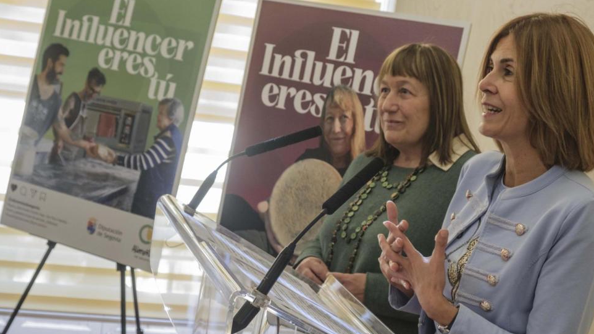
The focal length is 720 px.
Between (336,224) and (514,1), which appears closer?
(336,224)

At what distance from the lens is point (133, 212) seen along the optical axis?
306 centimetres

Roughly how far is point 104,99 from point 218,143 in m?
0.79

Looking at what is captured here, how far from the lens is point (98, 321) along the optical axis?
3.83 metres

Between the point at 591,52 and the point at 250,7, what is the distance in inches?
103

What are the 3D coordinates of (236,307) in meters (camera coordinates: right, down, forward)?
(-0.08, 0.18, 0.92)

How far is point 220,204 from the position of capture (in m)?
3.06

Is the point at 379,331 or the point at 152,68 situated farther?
the point at 152,68

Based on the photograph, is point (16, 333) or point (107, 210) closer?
point (107, 210)

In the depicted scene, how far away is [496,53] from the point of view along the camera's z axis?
1.48m

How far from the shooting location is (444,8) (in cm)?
375

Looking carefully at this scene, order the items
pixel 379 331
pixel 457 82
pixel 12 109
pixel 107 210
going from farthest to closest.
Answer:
pixel 12 109 → pixel 107 210 → pixel 457 82 → pixel 379 331

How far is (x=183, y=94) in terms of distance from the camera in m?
3.08

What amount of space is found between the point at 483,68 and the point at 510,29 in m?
0.12

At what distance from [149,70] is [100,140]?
37cm

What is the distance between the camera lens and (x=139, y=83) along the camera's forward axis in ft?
10.2

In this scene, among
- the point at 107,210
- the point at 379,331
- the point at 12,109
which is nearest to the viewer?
the point at 379,331

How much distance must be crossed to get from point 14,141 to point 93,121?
82cm

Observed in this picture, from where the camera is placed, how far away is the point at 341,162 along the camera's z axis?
2.94 metres

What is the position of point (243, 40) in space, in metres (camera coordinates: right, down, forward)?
(-0.28, -0.68, 3.82)

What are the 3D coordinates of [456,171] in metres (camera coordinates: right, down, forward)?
(0.45, 0.01, 2.02)

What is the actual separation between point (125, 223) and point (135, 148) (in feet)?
1.06

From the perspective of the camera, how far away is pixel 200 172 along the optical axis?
12.3 feet
